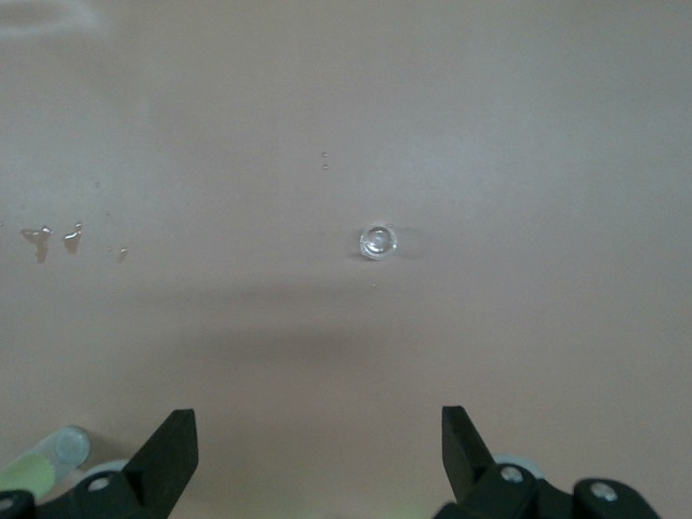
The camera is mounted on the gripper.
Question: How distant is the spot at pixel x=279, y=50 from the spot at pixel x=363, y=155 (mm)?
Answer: Taking depth into account, the spot at pixel x=363, y=155 and the spot at pixel x=279, y=50 are 204 millimeters apart.

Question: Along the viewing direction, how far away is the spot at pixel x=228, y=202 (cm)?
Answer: From where the picture was taken, the spot at pixel x=228, y=202 is about 66.2 centimeters away.

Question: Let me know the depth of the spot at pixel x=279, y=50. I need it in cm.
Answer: From where the picture was taken, the spot at pixel x=279, y=50 is about 63.1 centimeters away.

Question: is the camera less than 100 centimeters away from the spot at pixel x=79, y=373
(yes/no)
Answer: yes

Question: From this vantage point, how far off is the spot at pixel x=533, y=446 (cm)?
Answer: The spot at pixel x=533, y=446 lies at roughly 66.5 centimeters from the camera.

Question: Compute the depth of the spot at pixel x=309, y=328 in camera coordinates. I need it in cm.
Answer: The spot at pixel x=309, y=328 lies at roughly 67.4 centimeters from the camera.

